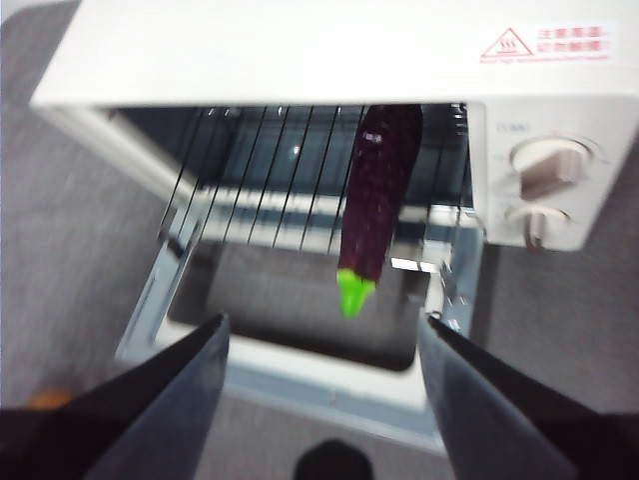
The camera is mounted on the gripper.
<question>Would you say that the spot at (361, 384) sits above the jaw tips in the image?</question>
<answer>No</answer>
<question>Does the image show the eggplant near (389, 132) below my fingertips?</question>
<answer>No</answer>
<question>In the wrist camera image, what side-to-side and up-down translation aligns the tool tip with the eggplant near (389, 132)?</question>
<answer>43 millimetres to the right, 29 millimetres up</answer>
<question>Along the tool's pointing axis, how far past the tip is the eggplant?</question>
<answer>Around 196 millimetres</answer>
